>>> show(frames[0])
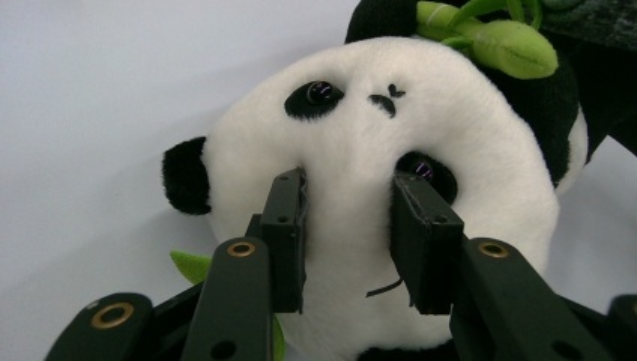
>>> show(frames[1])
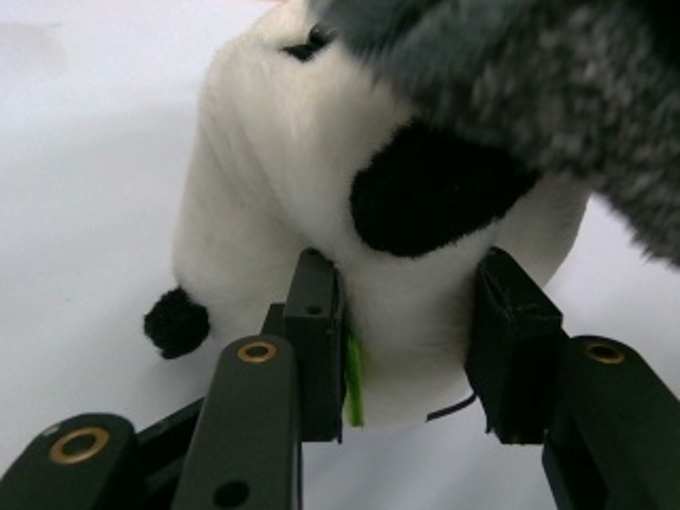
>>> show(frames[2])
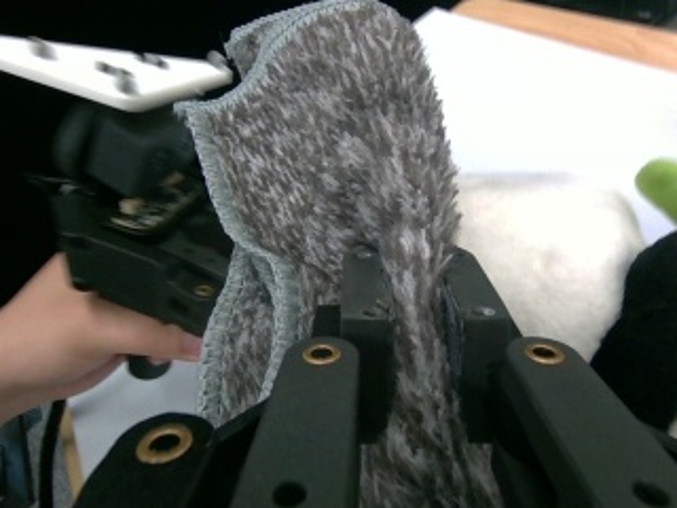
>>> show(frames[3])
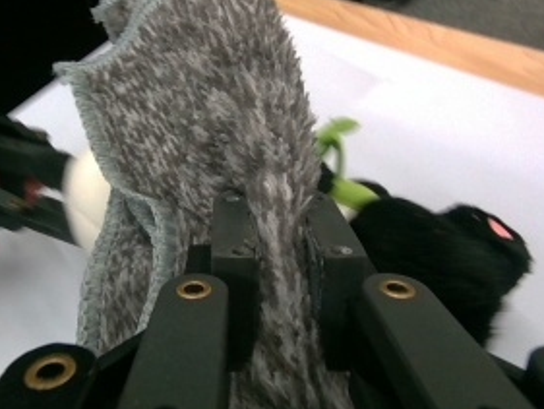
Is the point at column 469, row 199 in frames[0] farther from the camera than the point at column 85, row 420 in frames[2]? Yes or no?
no

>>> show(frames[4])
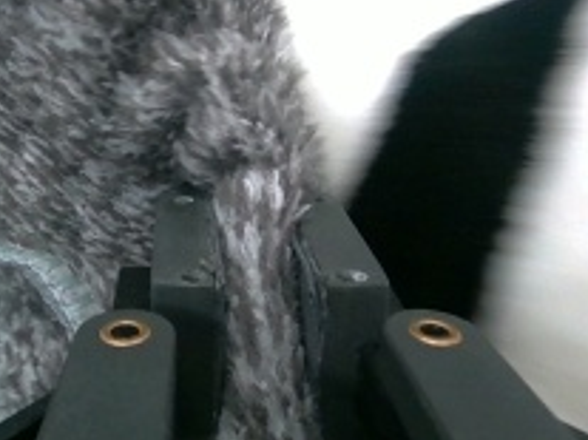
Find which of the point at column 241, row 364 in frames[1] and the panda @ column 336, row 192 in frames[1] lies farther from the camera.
the panda @ column 336, row 192 in frames[1]

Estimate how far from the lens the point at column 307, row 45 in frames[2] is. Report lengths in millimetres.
~118 mm

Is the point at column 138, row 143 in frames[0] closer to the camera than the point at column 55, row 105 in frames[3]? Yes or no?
yes

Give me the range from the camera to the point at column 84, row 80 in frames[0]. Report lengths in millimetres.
~180 mm

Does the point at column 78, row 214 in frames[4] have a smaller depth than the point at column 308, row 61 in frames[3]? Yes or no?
yes

